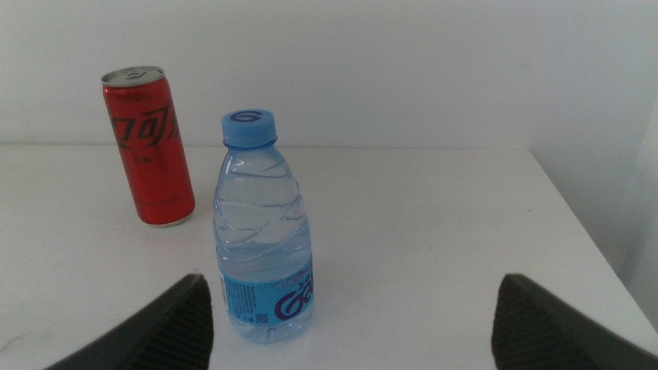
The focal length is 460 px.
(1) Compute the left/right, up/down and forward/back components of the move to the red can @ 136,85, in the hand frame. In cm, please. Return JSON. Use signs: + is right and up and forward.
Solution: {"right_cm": -17.2, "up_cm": 1.6, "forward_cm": 30.3}
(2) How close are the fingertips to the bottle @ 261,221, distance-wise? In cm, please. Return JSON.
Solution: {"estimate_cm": 17.2}
